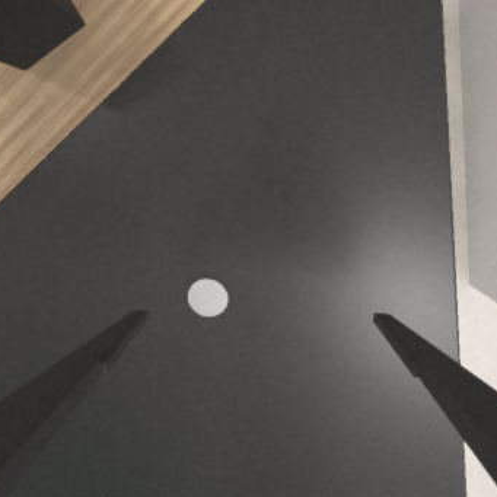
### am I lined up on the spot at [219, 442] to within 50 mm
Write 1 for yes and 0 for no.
0

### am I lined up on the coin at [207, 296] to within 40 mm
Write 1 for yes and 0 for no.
1

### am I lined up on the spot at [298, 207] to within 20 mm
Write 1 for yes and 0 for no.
0

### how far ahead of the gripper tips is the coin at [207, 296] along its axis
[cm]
approximately 3.3 cm

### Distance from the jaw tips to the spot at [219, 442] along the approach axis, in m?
approximately 0.036 m

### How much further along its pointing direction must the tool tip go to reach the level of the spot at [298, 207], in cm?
approximately 3.1 cm

